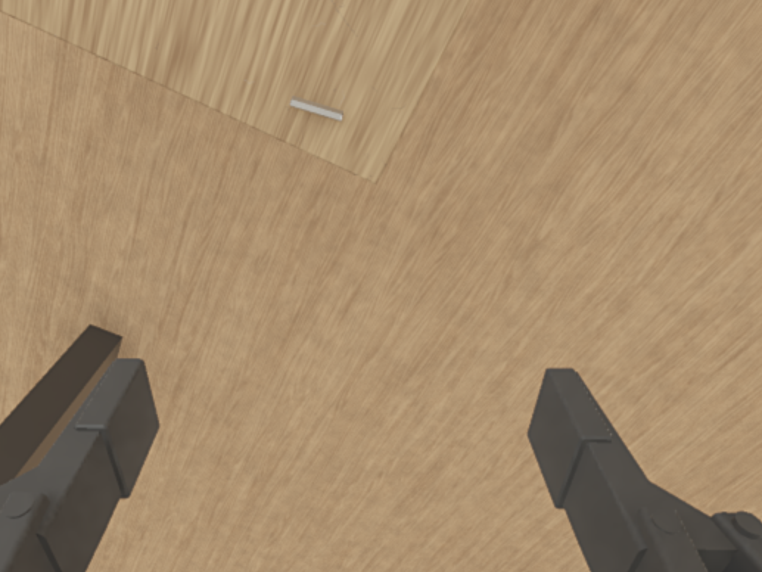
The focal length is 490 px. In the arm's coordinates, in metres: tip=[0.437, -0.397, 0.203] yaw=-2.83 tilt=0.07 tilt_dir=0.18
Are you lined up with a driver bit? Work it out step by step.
Driver bit: pixel (316, 108)
Where the gripper would land: (374, 139)
Gap right in the picture: about -0.042 m
Gap up in the picture: about 0.022 m
Picture right, in the arm's axes = (cos(yaw), sin(yaw)) = (cos(-2.83), sin(-2.83)) = (-0.952, -0.307)
Picture up, in the arm's axes = (-sin(yaw), cos(yaw)) = (0.307, -0.952)
Move = gap right * picture right + gap up * picture up = -0.042 * (-0.952, -0.307) + 0.022 * (0.307, -0.952) = (0.047, -0.008) m
Goal = tip + move = (0.437, -0.397) + (0.047, -0.008) = (0.484, -0.405) m
Length of the move = sqrt(0.047^2 + (-0.008)^2) = 0.048 m
Lined up (within 0.02 m)? 0.048 >= 0.02, so no
